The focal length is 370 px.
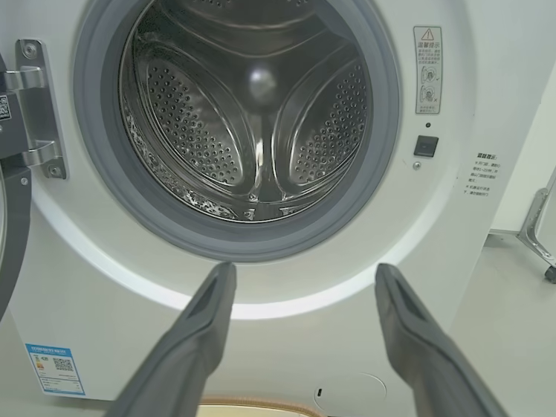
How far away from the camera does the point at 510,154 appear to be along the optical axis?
1.201 feet

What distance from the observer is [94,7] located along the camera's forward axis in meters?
0.337

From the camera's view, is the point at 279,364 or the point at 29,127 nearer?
the point at 29,127

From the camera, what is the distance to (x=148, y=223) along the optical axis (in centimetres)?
43.7

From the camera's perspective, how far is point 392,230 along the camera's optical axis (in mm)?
427

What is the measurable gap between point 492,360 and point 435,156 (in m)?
0.591

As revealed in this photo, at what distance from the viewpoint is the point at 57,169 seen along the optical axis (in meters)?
0.408

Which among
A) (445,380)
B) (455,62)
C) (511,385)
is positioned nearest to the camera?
(445,380)

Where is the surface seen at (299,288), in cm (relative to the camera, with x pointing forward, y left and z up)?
(47.3, -2.7, -10.5)

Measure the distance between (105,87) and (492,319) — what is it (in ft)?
3.070

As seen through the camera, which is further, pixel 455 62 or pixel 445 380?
pixel 455 62

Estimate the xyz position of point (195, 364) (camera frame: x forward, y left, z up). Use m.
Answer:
(0.081, 0.018, -0.035)

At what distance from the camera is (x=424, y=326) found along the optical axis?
80 millimetres

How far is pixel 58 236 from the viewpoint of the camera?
1.415ft

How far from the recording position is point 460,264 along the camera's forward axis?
42.6 cm

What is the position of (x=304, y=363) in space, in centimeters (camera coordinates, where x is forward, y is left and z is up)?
(51.2, -3.6, -22.2)

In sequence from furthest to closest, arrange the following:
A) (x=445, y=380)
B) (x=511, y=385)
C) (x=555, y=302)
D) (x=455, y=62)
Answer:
1. (x=555, y=302)
2. (x=511, y=385)
3. (x=455, y=62)
4. (x=445, y=380)

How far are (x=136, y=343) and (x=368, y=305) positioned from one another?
0.316 m

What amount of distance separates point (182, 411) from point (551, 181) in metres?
1.355

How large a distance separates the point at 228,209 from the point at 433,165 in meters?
0.247

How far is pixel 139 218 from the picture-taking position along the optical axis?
435mm

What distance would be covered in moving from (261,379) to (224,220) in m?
0.247

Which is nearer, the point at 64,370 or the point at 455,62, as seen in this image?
the point at 455,62
